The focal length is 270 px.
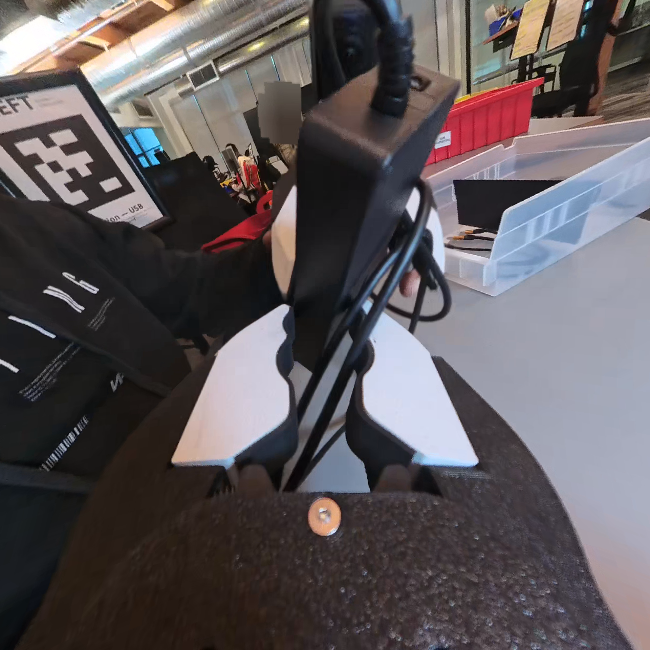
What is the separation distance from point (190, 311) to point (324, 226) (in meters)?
0.378

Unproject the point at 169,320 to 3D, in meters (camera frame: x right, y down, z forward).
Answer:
(-0.227, -0.006, 0.397)

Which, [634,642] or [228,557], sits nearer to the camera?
[228,557]

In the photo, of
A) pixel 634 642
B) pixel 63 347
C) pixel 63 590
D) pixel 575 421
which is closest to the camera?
pixel 63 590

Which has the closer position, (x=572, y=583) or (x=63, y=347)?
(x=572, y=583)

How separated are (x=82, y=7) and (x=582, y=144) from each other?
14.725 ft

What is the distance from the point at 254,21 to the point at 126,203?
19.706ft

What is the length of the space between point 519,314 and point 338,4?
28.6cm

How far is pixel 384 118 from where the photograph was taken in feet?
0.208

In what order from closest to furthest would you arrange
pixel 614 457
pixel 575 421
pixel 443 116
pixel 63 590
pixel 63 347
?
pixel 63 590 < pixel 443 116 < pixel 614 457 < pixel 575 421 < pixel 63 347

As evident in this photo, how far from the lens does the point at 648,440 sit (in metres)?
0.166

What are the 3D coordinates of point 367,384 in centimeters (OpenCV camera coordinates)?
(1.3, 1.8, 8.3)

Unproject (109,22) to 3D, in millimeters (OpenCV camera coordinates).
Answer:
(-3040, -4270, 3854)

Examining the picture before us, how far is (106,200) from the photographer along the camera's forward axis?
594mm

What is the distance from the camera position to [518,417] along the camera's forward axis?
0.655 feet

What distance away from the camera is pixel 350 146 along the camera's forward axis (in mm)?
60

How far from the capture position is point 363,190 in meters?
0.066

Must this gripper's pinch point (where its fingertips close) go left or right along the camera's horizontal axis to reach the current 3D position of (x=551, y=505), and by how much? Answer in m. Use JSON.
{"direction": "right", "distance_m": 0.046}

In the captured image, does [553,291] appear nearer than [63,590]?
No

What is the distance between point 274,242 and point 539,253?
0.305m

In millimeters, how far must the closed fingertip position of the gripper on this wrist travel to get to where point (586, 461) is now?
187

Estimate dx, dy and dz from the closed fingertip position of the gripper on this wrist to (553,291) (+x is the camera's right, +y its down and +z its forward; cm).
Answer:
(24.5, -2.7, 14.7)

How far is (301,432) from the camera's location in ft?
0.817

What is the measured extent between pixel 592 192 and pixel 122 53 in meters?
6.680

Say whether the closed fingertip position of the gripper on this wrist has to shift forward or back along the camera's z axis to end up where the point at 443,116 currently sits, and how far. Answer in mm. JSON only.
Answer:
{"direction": "back", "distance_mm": 65}

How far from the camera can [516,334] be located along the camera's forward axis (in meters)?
0.261

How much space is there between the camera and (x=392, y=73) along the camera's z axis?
0.059 m
